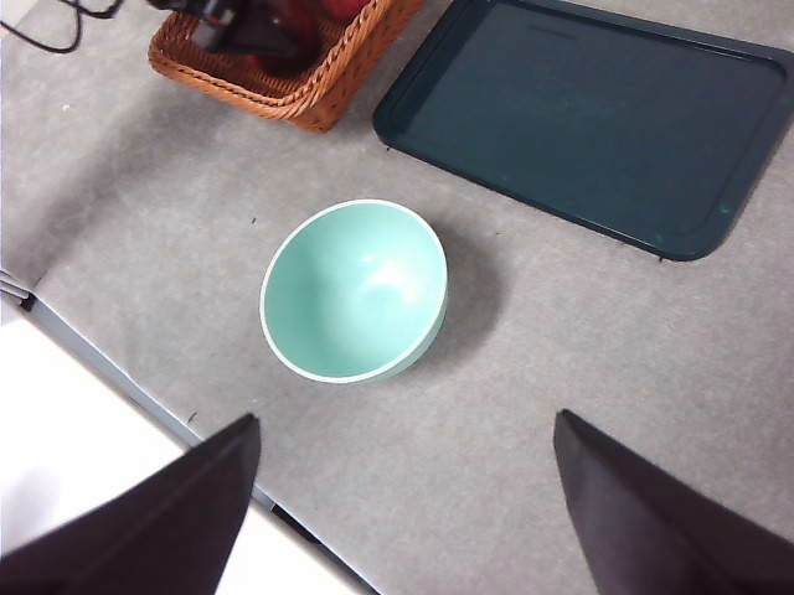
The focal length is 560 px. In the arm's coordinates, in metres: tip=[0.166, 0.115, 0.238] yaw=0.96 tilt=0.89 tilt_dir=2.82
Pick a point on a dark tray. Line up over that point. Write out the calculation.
Dark tray: at (635, 129)
Going straight down, the gripper lands at: (535, 520)
Gap right in the picture ≈ 0.091 m
Gap up in the picture ≈ 0.242 m
Picture right, in the arm's axes = (cos(yaw), sin(yaw)) = (cos(0.96), sin(0.96)) = (0.574, 0.819)
Picture up, in the arm's axes = (-sin(yaw), cos(yaw)) = (-0.819, 0.574)
Move = gap right * picture right + gap up * picture up = 0.091 * (0.574, 0.819) + 0.242 * (-0.819, 0.574) = (-0.146, 0.213) m
New position = tip + move = (0.166, 0.115) + (-0.146, 0.213) = (0.020, 0.328) m
Length of the move = sqrt((-0.146)^2 + 0.213^2) = 0.258 m
Lined up to begin with (within 0.02 m)? 0.258 >= 0.02, so no
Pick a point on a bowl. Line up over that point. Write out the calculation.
Bowl: at (354, 288)
Going straight down, the gripper lands at: (535, 520)
Gap right in the picture ≈ -0.109 m
Gap up in the picture ≈ 0.150 m
Picture right, in the arm's axes = (cos(yaw), sin(yaw)) = (cos(0.96), sin(0.96)) = (0.574, 0.819)
Picture up, in the arm's axes = (-sin(yaw), cos(yaw)) = (-0.819, 0.574)
Move = gap right * picture right + gap up * picture up = -0.109 * (0.574, 0.819) + 0.150 * (-0.819, 0.574) = (-0.185, -0.003) m
New position = tip + move = (0.166, 0.115) + (-0.185, -0.003) = (-0.019, 0.112) m
Length of the move = sqrt((-0.185)^2 + (-0.003)^2) = 0.185 m
Lined up to begin with (within 0.02 m)? 0.185 >= 0.02, so no
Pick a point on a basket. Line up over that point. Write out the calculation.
Basket: at (313, 99)
Going straight down, the gripper lands at: (535, 520)
Gap right in the picture ≈ -0.122 m
Gap up in the picture ≈ 0.277 m
Picture right, in the arm's axes = (cos(yaw), sin(yaw)) = (cos(0.96), sin(0.96)) = (0.574, 0.819)
Picture up, in the arm's axes = (-sin(yaw), cos(yaw)) = (-0.819, 0.574)
Move = gap right * picture right + gap up * picture up = -0.122 * (0.574, 0.819) + 0.277 * (-0.819, 0.574) = (-0.297, 0.059) m
New position = tip + move = (0.166, 0.115) + (-0.297, 0.059) = (-0.131, 0.174) m
Length of the move = sqrt((-0.297)^2 + 0.059^2) = 0.303 m
Lined up to begin with (within 0.02 m)? 0.303 >= 0.02, so no
